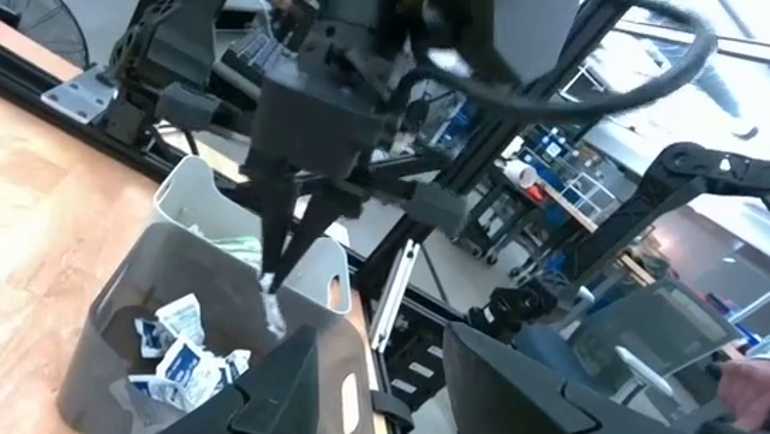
Please say if the small white packet at (180, 313) is on the left or right of the tool. Tell me briefly.
My answer: left.
Along the approach vector, what's the offset from the TCP to the small white packet at (180, 313)? Tell me briefly.
20.4 centimetres.
